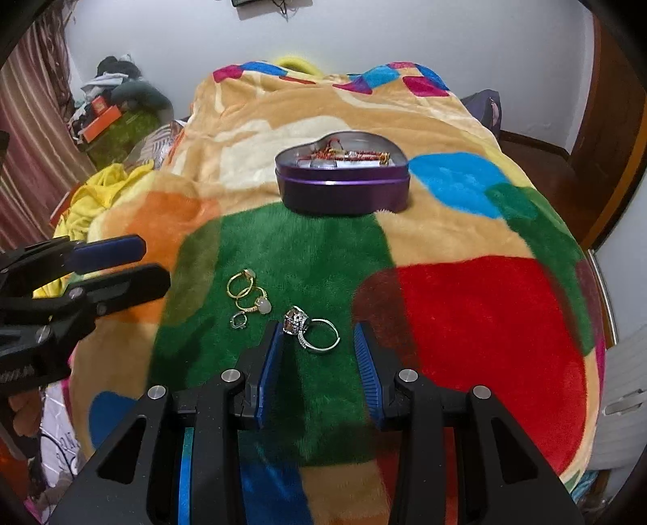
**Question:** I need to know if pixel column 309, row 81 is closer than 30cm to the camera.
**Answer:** Nope

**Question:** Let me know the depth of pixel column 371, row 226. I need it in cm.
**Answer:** The z-distance from the camera to pixel column 371, row 226 is 16.2cm.

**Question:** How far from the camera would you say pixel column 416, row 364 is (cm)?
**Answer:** The camera is separated from pixel column 416, row 364 by 10.7cm.

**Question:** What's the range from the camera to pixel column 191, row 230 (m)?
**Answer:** The z-distance from the camera to pixel column 191, row 230 is 0.197m.

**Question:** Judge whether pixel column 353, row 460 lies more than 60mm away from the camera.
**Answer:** Yep

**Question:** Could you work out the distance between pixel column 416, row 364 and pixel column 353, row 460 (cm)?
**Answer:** The direct distance between pixel column 416, row 364 and pixel column 353, row 460 works out to 5.5cm.

